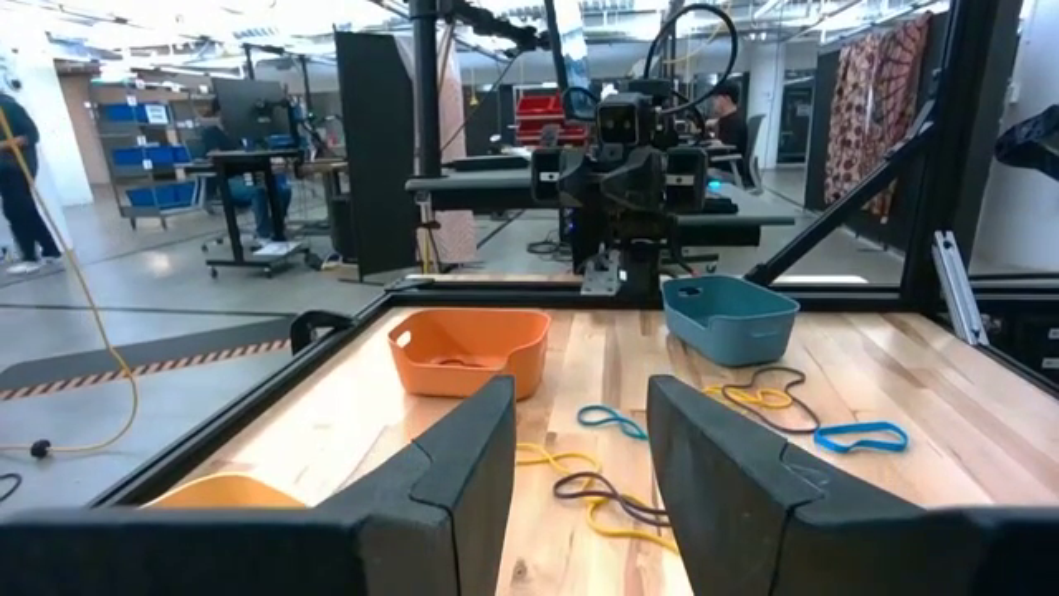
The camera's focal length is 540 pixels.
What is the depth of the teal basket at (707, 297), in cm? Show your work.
True size ≈ 15.6 cm
Opposite edges: (663, 299), (787, 341)
Apparent size = sqrt((787 - 663)^2 + (341 - 299)^2) = 131 px
Depth = focal length * true size / apparent size = 540 * 15.6 / 131 = 64.3 cm
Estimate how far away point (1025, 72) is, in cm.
343.0
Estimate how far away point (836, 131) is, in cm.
475.5
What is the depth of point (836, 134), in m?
4.756
